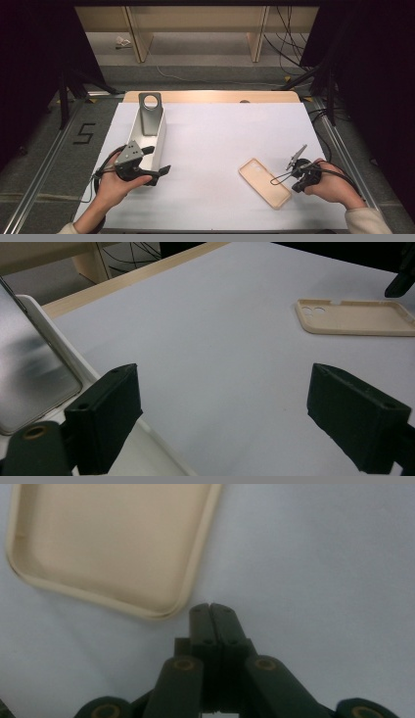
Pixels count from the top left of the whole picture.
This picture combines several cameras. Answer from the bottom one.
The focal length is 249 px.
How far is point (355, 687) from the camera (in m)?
0.120
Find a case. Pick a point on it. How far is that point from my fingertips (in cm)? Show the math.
Where the fingertips would meet: pixel (206, 620), depth ≈ 11.2 cm
Case: pixel (111, 532), depth ≈ 11.3 cm
Ahead = object depth - fingertip depth = 11.3 - 11.2 = 0.1 cm
Right of the fingertips ≈ -4.3 cm
Down from the fingertips ≈ -4.0 cm
Total distance = √(ahead² + right² + down²) = √(0.1² + (-4.3)² + (-4.0)²) = 5.9 cm
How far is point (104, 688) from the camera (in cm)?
12.7
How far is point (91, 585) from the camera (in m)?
0.118
